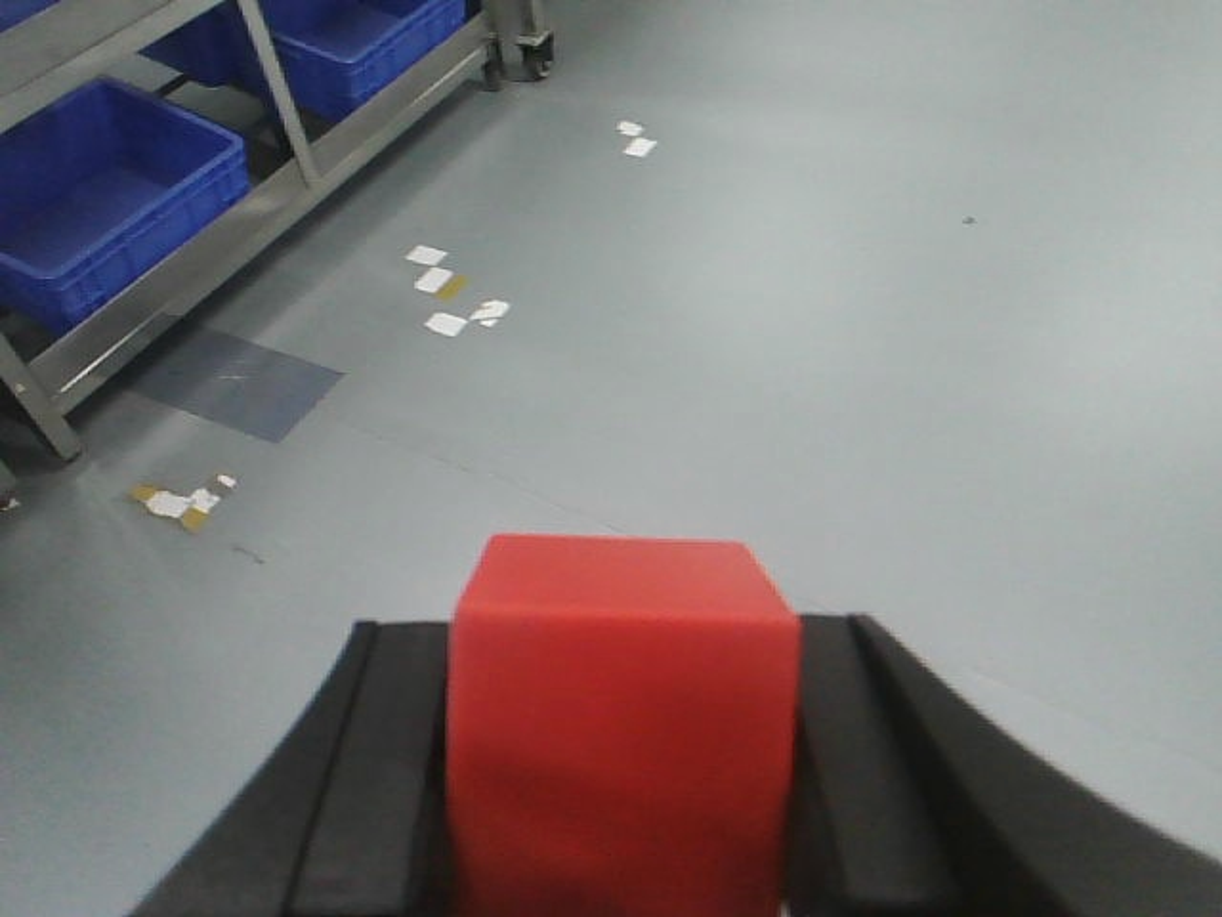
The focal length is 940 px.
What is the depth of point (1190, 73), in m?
1.813
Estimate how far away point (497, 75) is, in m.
2.198
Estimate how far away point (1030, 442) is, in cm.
126.6
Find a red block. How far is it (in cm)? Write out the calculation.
Pixel: (625, 667)
Endpoints: (447, 724), (792, 735)
Span in the image = √((792 − 447)² + (735 − 724)²) = 345 px
Real span ≈ 3.6 cm
Distance = focal length × real span ÷ span in the image = 940 × 3.6 ÷ 345 = 9.8 cm
